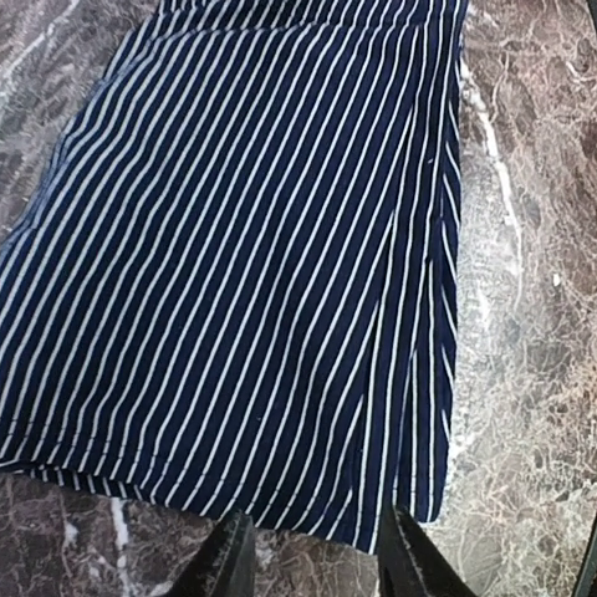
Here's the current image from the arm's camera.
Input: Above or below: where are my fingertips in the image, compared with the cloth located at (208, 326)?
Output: below
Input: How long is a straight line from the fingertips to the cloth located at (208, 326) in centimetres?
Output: 8.4
